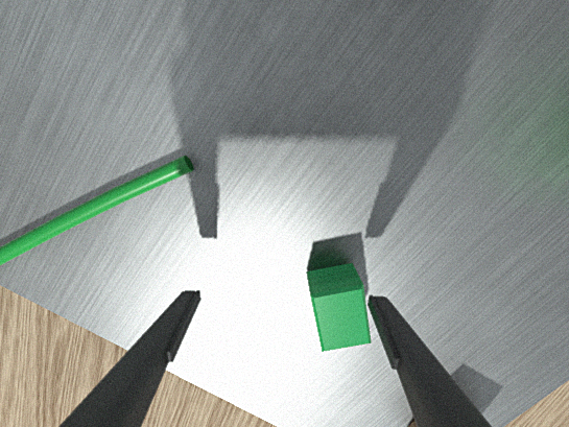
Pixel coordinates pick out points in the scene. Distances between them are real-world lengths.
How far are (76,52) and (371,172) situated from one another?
11.5 centimetres

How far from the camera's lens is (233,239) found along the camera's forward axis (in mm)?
117

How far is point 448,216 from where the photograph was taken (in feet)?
0.38

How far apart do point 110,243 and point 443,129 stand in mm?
144

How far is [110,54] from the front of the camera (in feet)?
0.31

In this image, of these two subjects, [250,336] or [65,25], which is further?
[250,336]

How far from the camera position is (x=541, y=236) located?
11.8 cm

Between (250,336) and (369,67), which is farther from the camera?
(250,336)

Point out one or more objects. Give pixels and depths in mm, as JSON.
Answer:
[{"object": "block", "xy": [338, 307], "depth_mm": 105}]

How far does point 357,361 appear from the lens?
0.456 ft

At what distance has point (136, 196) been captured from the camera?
110 millimetres

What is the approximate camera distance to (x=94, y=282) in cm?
12.2

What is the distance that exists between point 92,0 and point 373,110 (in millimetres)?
102

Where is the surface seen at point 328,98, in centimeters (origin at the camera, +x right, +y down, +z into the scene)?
(1.6, -4.2, 10.0)

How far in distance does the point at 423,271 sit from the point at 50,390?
199mm

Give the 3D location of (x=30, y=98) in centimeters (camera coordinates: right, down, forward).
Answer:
(-9.2, -4.2, 9.9)

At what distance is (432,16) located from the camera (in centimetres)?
9.2
